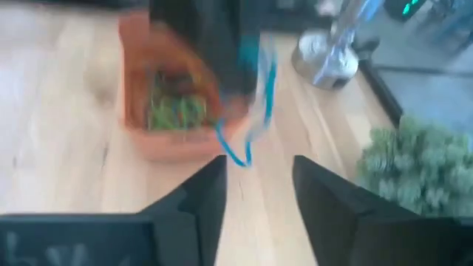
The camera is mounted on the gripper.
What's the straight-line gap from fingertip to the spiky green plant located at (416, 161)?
About 8.7 in
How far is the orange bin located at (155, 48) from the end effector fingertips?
About 13.0 in
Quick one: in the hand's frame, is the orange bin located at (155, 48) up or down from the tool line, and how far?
Up: 1.9 in
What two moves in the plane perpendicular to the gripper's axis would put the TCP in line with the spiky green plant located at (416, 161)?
Right: 6.8 in, down: 2.2 in
